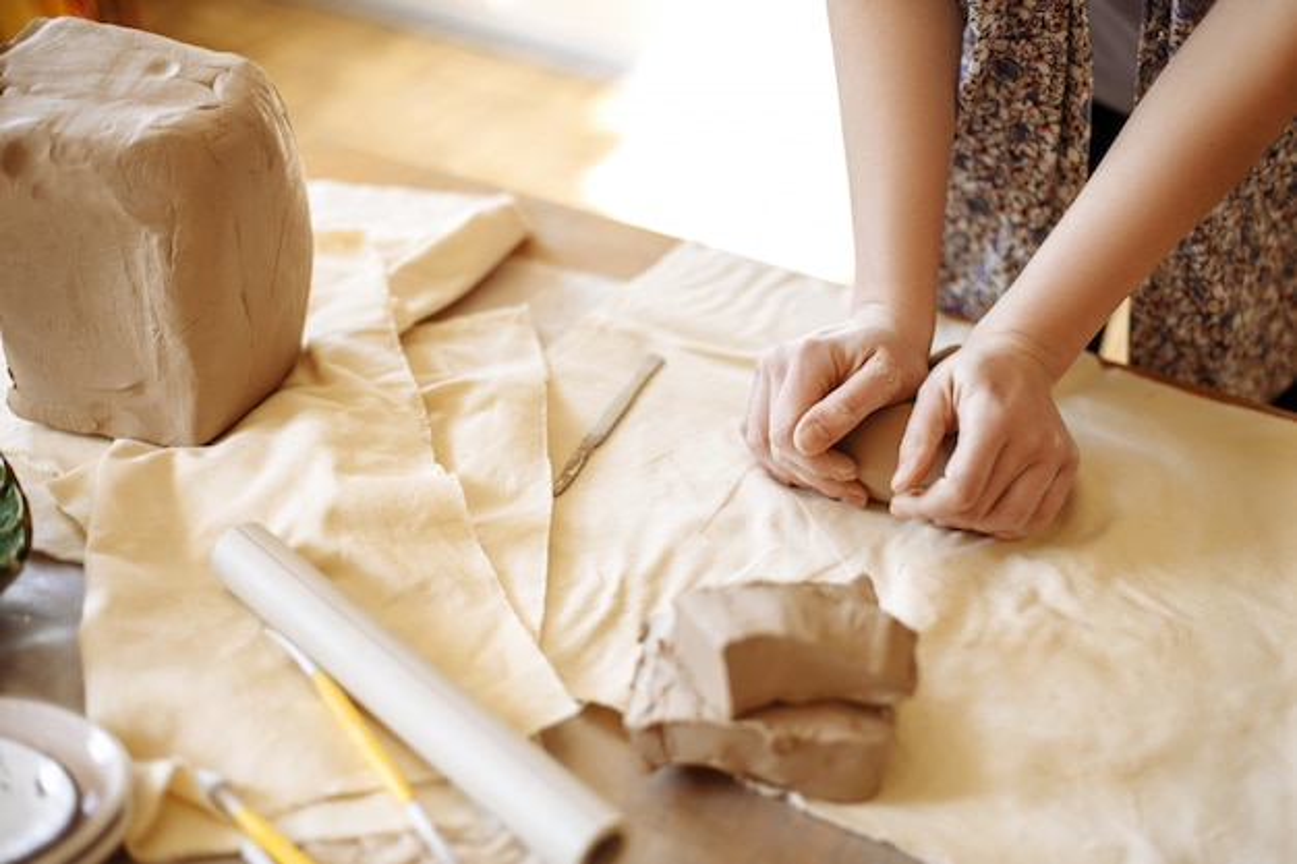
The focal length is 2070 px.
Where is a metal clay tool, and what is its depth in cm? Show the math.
Pixel: (606, 423)
Edges: (554, 496), (659, 355)
Span in pixels = √((659 − 554)² + (496 − 355)²) = 176 px
Physical span ≈ 9.6 cm
Distance from the camera = focal length × physical span ÷ span in pixels = 2070 × 9.6 ÷ 176 = 112.9 cm
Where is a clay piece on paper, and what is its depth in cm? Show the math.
Pixel: (773, 684)
Edges: (632, 684), (914, 686)
Span in pixels = √((914 − 632)² + (686 − 684)²) = 282 px
Physical span ≈ 12.3 cm
Distance from the camera = focal length × physical span ÷ span in pixels = 2070 × 12.3 ÷ 282 = 90.3 cm
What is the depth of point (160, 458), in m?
1.063
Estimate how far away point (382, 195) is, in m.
1.330
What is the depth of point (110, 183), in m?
1.019
